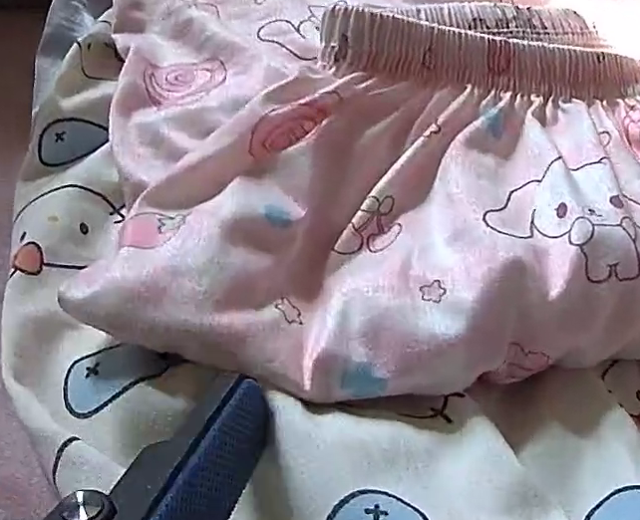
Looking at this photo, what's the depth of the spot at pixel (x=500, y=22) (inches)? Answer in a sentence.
The camera sees the spot at pixel (x=500, y=22) at a depth of 7.3 in.
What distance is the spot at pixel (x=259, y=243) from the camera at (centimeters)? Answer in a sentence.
From where the picture was taken, the spot at pixel (x=259, y=243) is about 13.8 cm away.
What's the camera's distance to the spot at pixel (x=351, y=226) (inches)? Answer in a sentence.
The distance between the lens and the spot at pixel (x=351, y=226) is 5.9 in.
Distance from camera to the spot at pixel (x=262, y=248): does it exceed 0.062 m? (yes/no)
Yes
